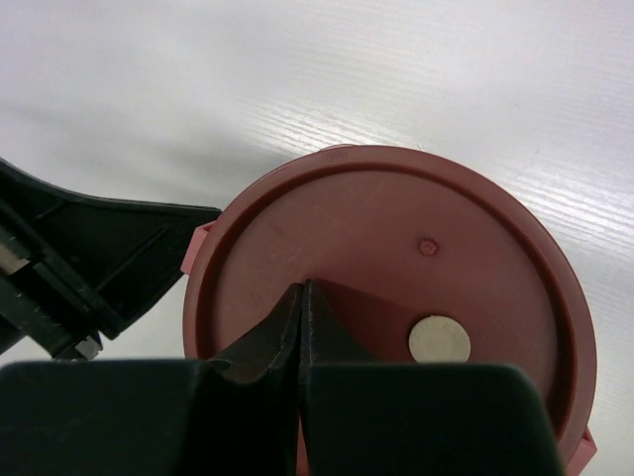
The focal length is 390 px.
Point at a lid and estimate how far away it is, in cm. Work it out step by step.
Position in the image: (408, 237)
Edge pixels: (212, 228), (592, 333)
Apparent span = sqrt((592 - 212)^2 + (333 - 228)^2) = 394 px
True span: about 13.2 cm
Distance from the camera = focal length * true span / apparent span = 390 * 13.2 / 394 = 13.1 cm
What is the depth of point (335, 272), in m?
0.15
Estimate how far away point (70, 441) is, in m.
0.03
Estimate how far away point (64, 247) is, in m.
0.17
